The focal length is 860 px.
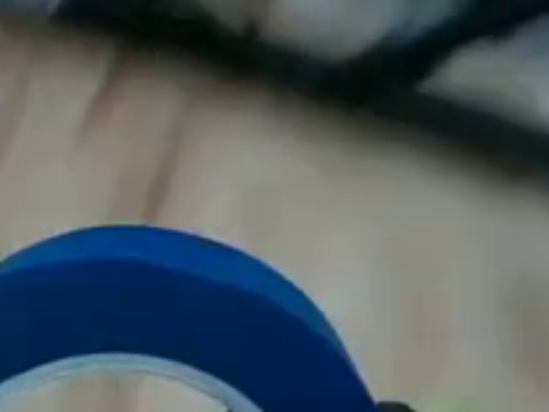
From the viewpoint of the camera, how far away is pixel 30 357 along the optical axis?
0.279ft

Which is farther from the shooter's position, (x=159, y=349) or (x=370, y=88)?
(x=370, y=88)

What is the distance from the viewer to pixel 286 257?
0.425 meters

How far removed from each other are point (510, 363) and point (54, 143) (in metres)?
0.255

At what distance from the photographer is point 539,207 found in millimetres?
554

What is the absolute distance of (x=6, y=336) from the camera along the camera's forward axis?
0.279 feet

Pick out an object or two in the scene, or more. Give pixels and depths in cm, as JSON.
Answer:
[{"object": "blue tape", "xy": [88, 400], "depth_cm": 31.6}]

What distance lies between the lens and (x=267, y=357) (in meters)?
0.085

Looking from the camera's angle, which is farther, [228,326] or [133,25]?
[133,25]

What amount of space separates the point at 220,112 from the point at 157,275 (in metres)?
0.432

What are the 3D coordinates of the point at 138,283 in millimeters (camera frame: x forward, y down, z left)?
(85, 8, 14)

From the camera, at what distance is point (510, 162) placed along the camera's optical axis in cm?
56.9

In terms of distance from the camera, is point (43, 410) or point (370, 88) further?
point (370, 88)

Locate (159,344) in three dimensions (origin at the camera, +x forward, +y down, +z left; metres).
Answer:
(0.085, 0.014, 0.012)

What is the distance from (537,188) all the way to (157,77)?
0.844 feet

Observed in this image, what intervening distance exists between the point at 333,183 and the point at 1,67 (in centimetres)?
19.6

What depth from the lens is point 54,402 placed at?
1.019 feet

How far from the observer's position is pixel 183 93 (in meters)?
0.515
